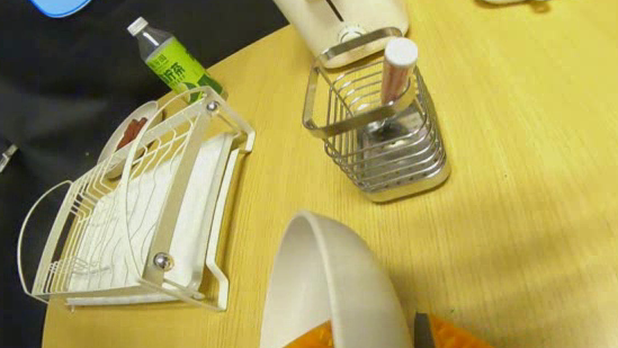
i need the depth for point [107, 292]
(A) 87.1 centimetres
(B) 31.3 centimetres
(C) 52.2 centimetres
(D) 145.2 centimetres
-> (B) 31.3 centimetres
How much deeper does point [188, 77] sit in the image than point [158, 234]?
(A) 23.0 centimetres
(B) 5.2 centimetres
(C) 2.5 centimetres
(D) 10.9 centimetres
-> (A) 23.0 centimetres
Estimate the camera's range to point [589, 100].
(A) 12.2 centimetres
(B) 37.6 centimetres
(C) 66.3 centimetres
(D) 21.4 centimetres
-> (D) 21.4 centimetres
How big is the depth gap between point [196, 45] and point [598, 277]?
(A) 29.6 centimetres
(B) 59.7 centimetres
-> (B) 59.7 centimetres
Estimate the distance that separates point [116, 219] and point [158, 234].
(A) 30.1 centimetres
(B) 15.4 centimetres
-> (A) 30.1 centimetres
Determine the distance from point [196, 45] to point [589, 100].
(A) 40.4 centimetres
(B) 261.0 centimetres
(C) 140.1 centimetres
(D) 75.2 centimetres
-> (D) 75.2 centimetres
